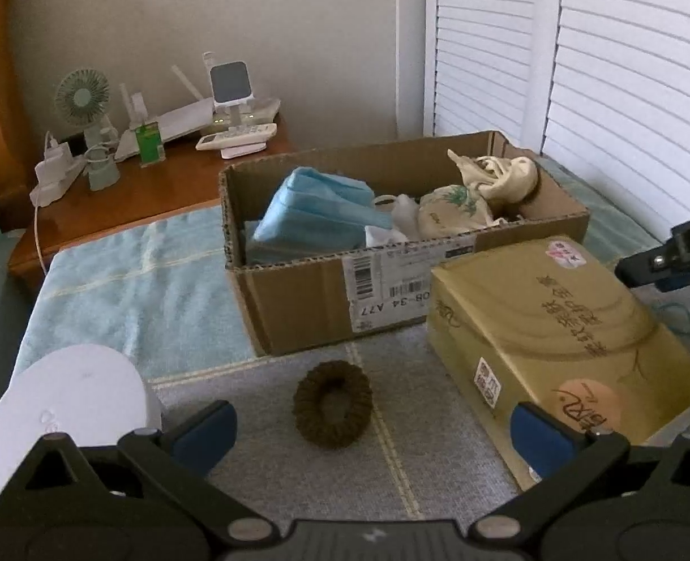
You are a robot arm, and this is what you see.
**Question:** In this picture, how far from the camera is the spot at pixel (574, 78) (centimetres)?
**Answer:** Approximately 39.6 centimetres.

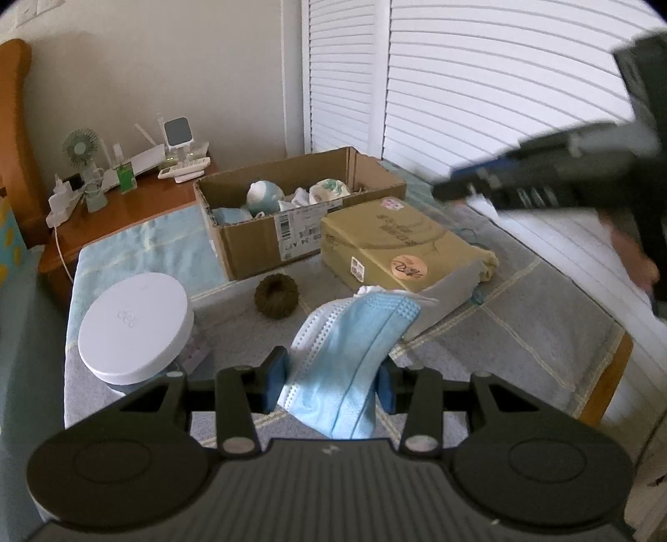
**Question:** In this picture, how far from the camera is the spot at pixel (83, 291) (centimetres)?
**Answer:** Approximately 30.5 centimetres.

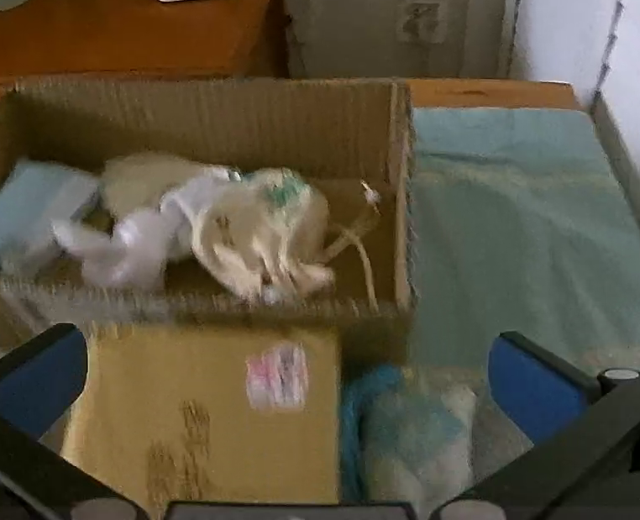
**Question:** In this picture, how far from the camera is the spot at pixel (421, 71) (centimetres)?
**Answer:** Approximately 99.9 centimetres.

